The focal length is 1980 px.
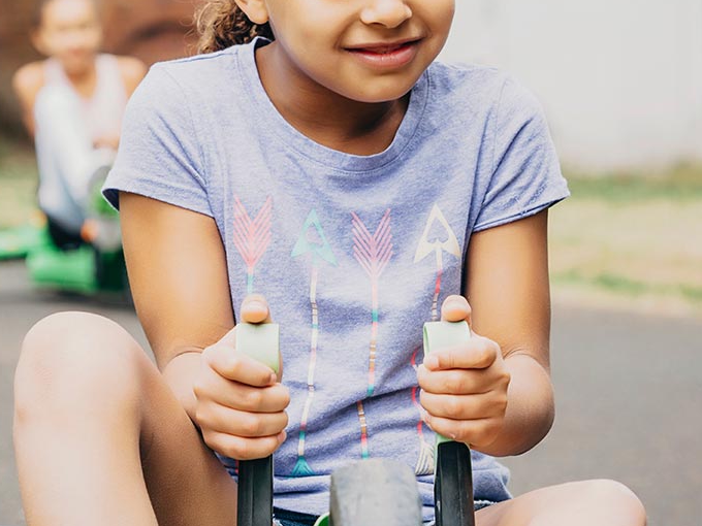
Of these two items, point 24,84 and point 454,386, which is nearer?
point 454,386

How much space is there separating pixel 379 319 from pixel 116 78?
5.52 meters

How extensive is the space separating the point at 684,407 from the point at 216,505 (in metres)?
3.33

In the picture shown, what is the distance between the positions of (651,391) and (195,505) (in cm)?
360

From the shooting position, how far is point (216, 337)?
94.8 inches

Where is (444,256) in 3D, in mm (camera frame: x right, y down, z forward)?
(114, -9, 2421)

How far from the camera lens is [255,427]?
2072mm

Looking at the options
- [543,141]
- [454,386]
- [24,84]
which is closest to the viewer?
[454,386]

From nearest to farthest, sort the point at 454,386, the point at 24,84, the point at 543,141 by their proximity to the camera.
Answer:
the point at 454,386, the point at 543,141, the point at 24,84

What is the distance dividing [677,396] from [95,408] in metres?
3.73

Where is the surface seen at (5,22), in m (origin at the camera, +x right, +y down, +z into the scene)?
(-2.96, -2.06, 16.81)

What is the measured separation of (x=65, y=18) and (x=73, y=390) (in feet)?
18.4

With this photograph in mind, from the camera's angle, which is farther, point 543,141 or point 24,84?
point 24,84

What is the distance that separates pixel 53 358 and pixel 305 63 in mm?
465

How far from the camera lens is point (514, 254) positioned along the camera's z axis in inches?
96.6

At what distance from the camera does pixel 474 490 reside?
2.43m

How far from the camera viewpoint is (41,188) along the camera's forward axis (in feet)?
25.5

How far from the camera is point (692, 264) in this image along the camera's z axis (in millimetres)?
8571

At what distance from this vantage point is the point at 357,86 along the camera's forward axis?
2.33 m

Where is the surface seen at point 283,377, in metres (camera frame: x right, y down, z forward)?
(-0.08, 0.13, 2.33)

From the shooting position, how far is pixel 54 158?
7552 millimetres

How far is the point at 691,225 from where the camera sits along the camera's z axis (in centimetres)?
1029
